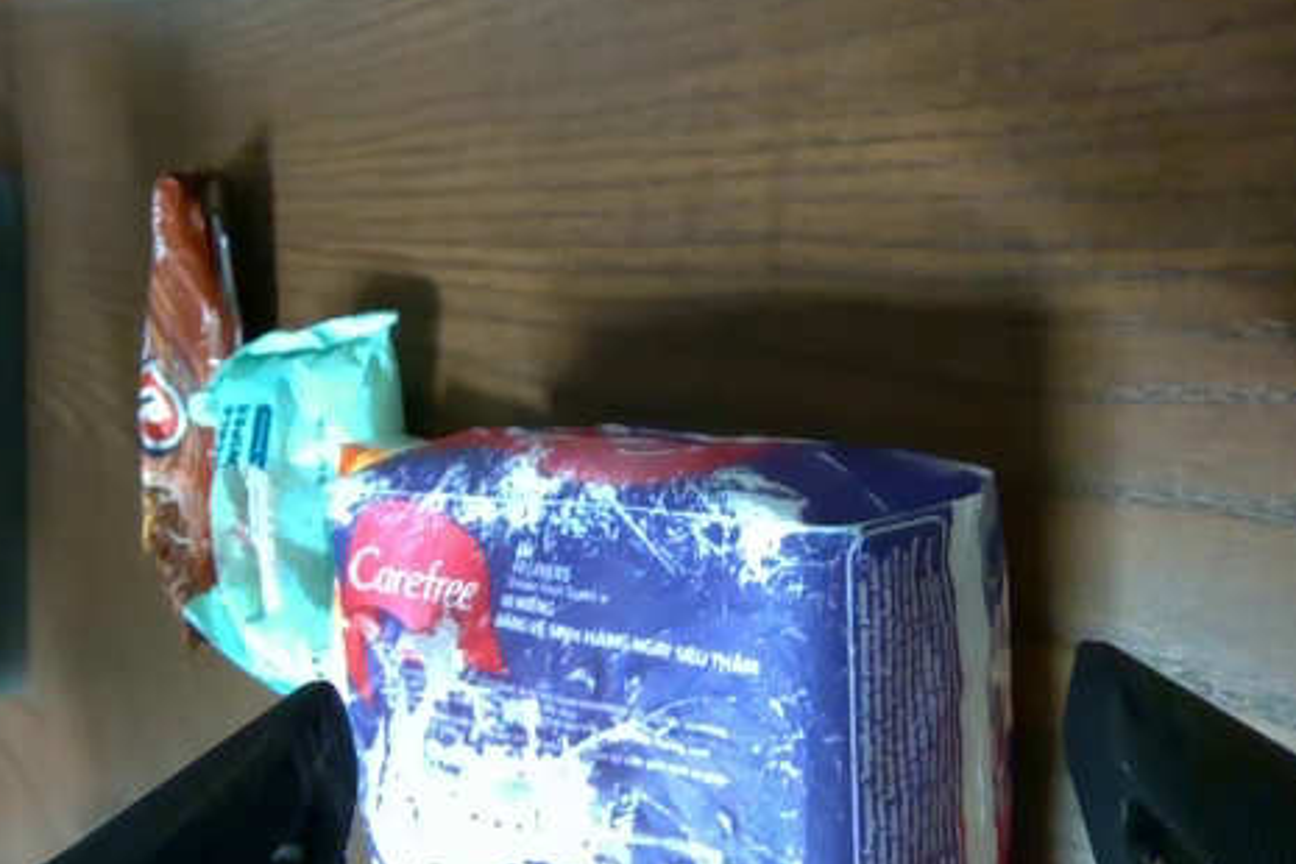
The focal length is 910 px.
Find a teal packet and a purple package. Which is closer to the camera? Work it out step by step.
Teal packet: pixel (296, 399), depth ~ 25.2 cm
Purple package: pixel (675, 678), depth ~ 13.2 cm
Compare the depths: 13.2 < 25.2
Closer: purple package
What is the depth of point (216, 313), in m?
0.314
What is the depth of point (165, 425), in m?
0.321
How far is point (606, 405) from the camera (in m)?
0.221
